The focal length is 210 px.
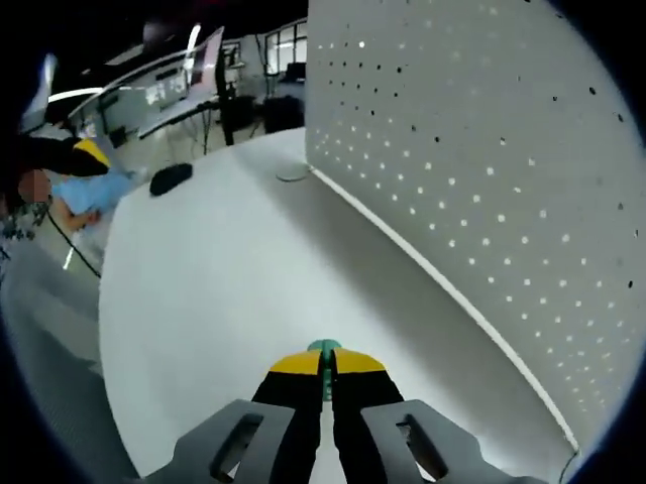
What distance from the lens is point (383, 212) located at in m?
0.24

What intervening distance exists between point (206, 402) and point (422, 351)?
7.35 inches

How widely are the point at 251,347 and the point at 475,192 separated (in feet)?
0.72

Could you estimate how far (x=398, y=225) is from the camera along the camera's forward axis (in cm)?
22.7

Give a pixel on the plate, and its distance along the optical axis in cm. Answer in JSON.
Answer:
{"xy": [292, 174], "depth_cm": 33.0}

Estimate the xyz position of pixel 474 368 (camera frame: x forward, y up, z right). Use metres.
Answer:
(0.139, -0.110, 0.136)

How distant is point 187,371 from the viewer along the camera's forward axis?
133 mm

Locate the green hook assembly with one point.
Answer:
[325, 348]

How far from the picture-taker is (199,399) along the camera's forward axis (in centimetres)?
11.9

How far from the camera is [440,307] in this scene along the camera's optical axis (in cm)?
18.4

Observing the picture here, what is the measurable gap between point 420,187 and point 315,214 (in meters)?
0.13

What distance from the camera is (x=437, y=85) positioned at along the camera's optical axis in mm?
111

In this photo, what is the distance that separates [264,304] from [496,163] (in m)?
0.22

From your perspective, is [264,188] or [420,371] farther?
[264,188]

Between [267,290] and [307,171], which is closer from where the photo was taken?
[267,290]

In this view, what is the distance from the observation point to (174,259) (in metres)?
0.21

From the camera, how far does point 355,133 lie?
21.7cm

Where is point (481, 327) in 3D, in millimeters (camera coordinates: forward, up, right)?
(164, -79, 157)

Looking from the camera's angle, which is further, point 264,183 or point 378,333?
point 264,183
